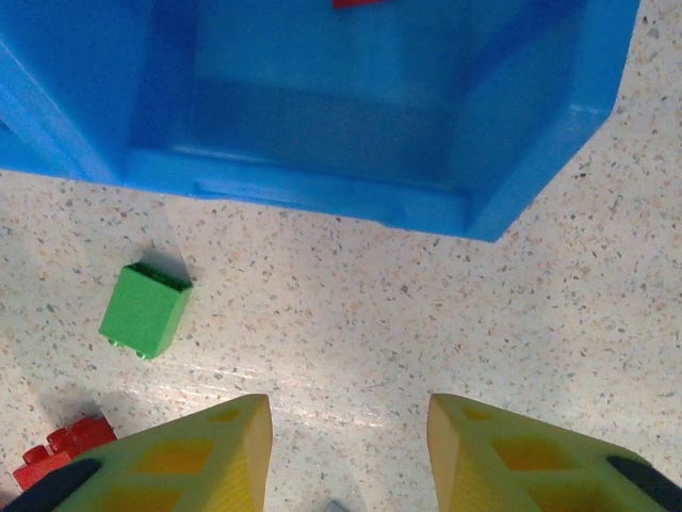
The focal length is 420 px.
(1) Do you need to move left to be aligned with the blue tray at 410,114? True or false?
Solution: false
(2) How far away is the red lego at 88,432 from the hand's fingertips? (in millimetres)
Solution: 193 millimetres
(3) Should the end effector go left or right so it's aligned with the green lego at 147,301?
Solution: left
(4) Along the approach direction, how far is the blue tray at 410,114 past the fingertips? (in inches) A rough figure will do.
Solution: 5 inches
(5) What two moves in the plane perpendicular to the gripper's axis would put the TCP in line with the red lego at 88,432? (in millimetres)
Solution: left: 136 millimetres / down: 106 millimetres
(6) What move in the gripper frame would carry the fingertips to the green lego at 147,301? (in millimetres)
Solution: left: 98 millimetres / down: 36 millimetres / forward: 105 millimetres
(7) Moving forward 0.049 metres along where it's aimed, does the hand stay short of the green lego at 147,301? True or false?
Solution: true
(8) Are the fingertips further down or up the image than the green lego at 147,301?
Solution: down
